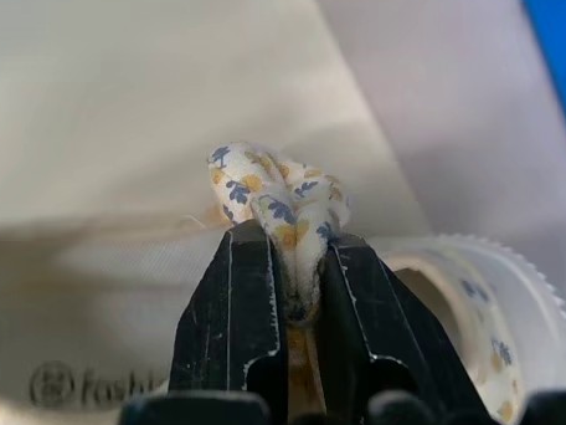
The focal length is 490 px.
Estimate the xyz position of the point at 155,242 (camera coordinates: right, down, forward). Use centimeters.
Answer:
(-3.3, 0.8, 12.4)

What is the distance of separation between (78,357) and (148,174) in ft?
0.177

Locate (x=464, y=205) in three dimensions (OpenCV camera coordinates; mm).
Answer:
(69, -3, 192)

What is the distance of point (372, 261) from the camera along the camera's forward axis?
82 millimetres

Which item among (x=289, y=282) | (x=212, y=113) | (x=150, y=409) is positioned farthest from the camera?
(x=212, y=113)

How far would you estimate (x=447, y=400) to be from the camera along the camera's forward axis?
0.062 metres

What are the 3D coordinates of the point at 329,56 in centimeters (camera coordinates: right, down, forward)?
(1.7, -5.6, 17.8)

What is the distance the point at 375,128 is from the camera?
0.596ft

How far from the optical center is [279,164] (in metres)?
0.121

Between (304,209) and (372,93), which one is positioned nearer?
(304,209)

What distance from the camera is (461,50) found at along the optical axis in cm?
19.8

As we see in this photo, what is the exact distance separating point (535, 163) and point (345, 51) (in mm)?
93

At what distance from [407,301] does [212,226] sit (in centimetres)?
7.3

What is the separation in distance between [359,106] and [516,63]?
3.02 inches

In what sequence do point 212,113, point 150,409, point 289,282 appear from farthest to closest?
point 212,113
point 289,282
point 150,409

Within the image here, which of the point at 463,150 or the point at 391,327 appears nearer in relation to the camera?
the point at 391,327

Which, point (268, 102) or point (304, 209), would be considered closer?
point (304, 209)

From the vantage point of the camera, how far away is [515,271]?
136 mm

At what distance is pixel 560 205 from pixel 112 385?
0.616ft

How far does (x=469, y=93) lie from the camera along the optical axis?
198 millimetres

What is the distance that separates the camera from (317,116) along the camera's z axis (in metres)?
0.173

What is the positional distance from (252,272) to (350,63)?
0.413 feet

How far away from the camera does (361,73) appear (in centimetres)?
18.2
